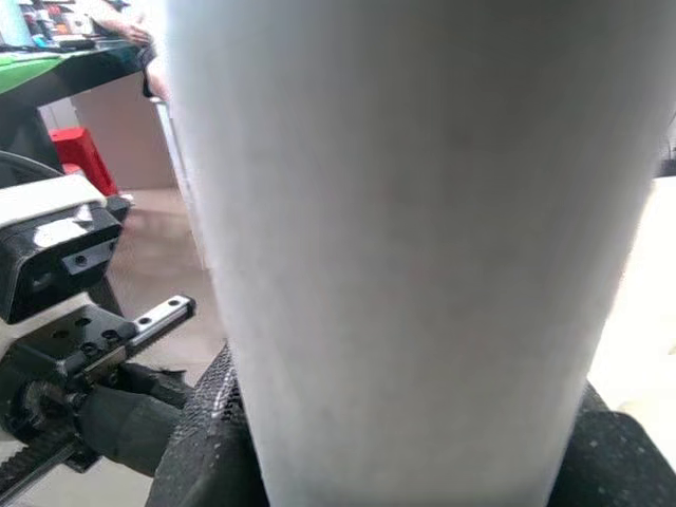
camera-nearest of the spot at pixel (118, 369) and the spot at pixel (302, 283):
spot at pixel (302, 283)
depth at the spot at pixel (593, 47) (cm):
3.9
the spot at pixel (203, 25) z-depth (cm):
4.2
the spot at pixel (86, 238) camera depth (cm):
15.3
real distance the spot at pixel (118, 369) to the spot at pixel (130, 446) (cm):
3.2
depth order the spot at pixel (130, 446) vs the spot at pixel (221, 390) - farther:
spot at pixel (130, 446)
